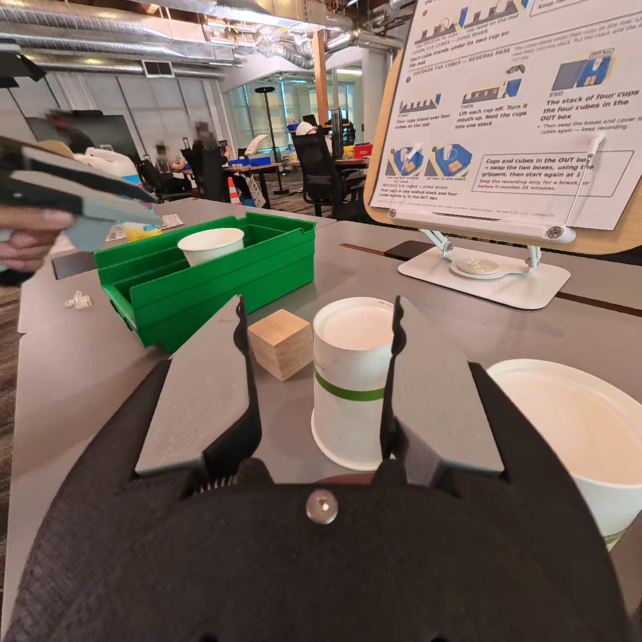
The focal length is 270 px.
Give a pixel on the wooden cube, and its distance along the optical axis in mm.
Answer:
(281, 344), 269 mm

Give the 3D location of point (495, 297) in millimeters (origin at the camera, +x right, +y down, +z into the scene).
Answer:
(248, -33, 382)

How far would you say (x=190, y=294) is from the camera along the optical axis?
13.08 inches

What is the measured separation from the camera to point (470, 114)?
1.063 ft

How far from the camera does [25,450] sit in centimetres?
24.9

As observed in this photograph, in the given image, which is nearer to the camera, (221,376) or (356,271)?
(221,376)

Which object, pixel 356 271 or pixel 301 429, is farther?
pixel 356 271

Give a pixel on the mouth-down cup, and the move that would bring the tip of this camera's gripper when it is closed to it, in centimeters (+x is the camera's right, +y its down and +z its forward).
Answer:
(350, 382), offset (1.9, 5.3, 1.7)

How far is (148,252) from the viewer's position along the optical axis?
1.516ft

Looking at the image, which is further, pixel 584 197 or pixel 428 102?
pixel 428 102

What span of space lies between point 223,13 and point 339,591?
594.5 cm

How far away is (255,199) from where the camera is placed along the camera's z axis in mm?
4210

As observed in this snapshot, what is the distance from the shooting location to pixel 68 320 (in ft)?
1.499

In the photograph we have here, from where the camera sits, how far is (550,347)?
0.297m

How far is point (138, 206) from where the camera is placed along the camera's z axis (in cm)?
25.5

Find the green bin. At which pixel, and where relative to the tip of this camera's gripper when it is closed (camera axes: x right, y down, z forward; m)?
[208,285], offset (-0.143, -0.031, 0.190)

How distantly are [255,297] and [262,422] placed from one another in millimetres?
209

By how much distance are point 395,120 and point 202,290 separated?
14.22 inches

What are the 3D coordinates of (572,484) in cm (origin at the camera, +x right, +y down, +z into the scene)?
(5.3, 3.5, 5.7)

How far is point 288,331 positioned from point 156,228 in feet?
2.007
